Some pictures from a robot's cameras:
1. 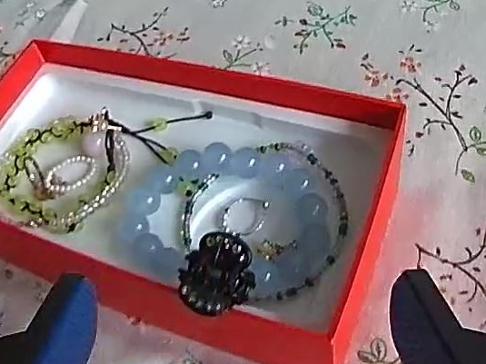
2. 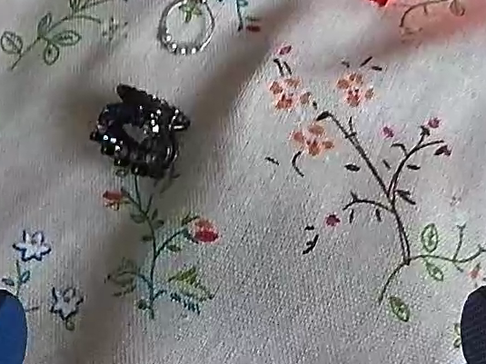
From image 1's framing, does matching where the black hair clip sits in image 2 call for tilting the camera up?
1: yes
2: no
2
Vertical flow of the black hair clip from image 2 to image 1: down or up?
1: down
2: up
1
